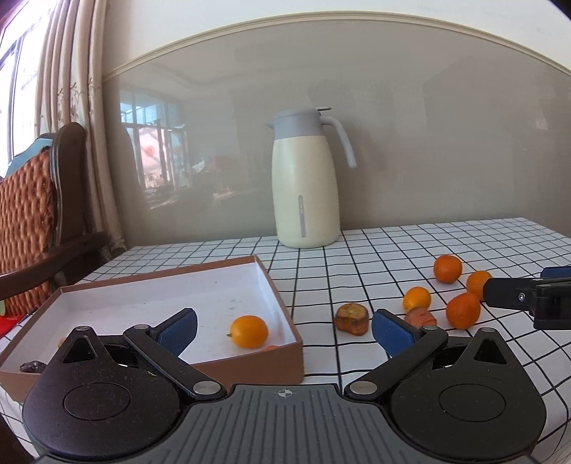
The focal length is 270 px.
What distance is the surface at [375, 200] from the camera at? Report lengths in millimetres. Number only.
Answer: 611
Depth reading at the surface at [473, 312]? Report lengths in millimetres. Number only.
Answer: 212
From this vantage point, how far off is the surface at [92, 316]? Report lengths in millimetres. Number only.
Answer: 310
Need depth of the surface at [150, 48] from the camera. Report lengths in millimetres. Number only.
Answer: 543
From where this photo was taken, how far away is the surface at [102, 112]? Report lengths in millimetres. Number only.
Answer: 571
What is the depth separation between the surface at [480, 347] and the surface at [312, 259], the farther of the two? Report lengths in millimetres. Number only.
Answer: 394
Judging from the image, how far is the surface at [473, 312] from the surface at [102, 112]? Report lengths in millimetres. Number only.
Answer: 931
